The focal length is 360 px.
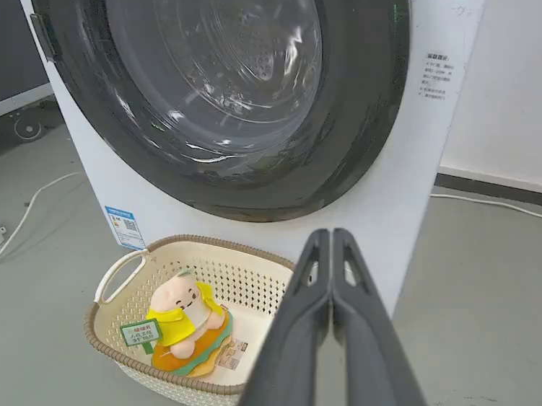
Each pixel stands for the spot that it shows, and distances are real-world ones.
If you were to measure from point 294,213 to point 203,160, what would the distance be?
0.157 metres

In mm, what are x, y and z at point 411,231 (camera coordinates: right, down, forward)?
(201, 40, 489)

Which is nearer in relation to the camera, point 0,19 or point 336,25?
point 336,25

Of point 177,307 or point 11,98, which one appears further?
point 11,98

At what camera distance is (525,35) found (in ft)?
2.384

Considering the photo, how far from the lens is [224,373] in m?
0.599

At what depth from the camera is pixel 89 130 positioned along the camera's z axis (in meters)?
0.643

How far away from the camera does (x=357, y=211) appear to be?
509 mm

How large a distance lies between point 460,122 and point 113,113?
805 mm

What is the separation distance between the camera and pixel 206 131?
0.566m

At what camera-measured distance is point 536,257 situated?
769 mm

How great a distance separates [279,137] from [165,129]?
17.7cm

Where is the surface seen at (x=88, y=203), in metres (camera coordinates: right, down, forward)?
(-0.486, 0.003, 1.029)

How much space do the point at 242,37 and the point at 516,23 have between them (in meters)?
0.647

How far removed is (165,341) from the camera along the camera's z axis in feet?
1.798

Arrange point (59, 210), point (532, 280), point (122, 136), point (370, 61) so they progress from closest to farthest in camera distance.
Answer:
point (370, 61) < point (122, 136) < point (532, 280) < point (59, 210)

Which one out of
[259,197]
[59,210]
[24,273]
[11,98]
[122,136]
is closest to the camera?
[259,197]

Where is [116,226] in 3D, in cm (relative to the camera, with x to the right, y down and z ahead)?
(-31.7, 4.9, 78.7)

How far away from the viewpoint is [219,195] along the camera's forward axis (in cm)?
54.3

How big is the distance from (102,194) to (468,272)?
790 millimetres

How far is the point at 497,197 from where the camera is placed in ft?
3.119

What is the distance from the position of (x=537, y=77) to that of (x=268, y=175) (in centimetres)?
72.6
